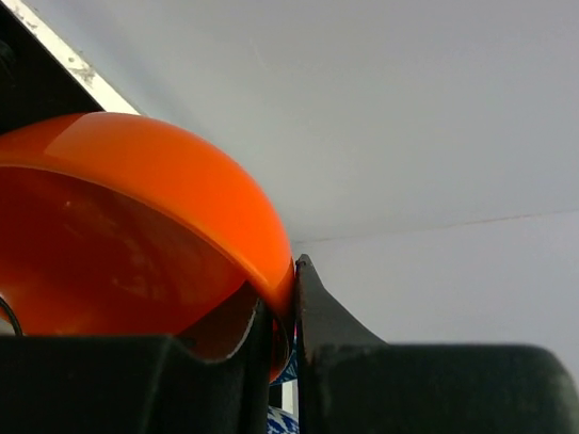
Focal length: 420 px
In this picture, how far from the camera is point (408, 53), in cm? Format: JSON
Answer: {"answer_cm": 27.3}
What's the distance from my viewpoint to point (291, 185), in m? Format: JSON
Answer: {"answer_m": 0.458}
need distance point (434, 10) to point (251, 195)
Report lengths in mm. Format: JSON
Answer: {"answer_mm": 194}
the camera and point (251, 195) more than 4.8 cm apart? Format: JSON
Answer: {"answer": true}
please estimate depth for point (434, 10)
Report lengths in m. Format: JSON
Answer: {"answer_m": 0.240}
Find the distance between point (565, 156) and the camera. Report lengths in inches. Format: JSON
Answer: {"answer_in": 16.2}
